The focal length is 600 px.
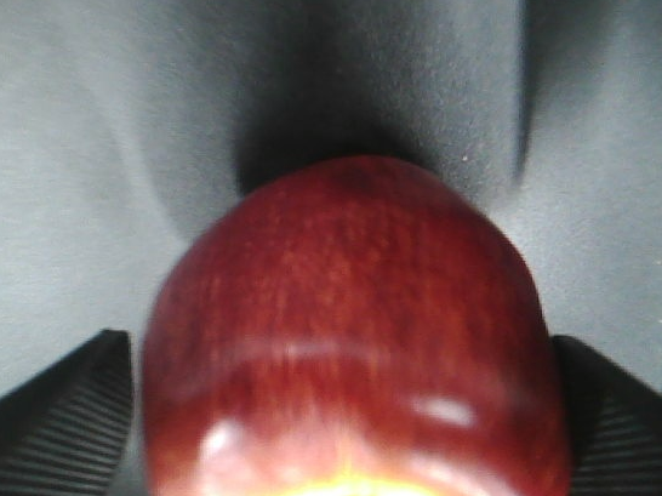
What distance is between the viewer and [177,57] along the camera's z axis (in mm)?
129

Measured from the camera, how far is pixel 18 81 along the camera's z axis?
0.440ft

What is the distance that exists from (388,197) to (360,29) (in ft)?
0.137

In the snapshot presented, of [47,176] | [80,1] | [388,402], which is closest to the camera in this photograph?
[388,402]

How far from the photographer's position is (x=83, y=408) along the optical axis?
91mm

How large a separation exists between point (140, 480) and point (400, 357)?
0.158 meters

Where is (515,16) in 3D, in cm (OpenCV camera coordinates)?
(3.8, -4.8, 12.2)

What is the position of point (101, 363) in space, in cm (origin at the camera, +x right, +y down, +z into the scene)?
(-3.8, 1.9, 10.1)

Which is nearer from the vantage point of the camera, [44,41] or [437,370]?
[437,370]

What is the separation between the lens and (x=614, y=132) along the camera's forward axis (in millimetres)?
138

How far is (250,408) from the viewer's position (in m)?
0.085

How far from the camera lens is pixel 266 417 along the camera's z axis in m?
0.084

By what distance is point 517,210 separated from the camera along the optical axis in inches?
5.96

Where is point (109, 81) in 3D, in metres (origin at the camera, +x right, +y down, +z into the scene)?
(-0.049, -0.037, 0.133)

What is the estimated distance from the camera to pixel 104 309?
0.177 meters

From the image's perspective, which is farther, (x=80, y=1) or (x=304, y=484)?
(x=80, y=1)

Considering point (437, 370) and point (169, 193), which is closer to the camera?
point (437, 370)

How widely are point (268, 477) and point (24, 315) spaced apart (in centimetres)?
12.6

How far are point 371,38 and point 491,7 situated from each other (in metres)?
0.025

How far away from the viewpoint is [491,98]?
0.437 feet

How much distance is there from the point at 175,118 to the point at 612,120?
100 millimetres

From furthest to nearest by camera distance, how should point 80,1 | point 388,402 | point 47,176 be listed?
point 47,176, point 80,1, point 388,402

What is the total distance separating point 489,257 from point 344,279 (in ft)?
0.087
